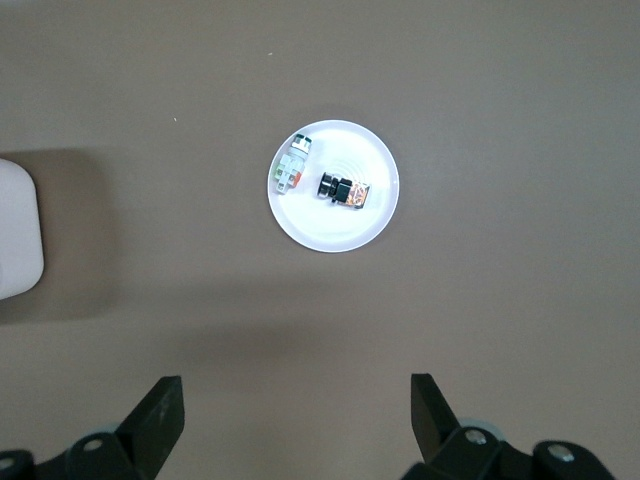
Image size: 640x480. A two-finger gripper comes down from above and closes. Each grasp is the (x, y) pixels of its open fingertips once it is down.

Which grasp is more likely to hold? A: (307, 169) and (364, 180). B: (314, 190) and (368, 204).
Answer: B

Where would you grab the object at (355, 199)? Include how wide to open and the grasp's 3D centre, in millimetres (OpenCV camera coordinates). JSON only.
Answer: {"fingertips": [[336, 211], [348, 173]], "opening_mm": 56, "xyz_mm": [29, -70, 549]}

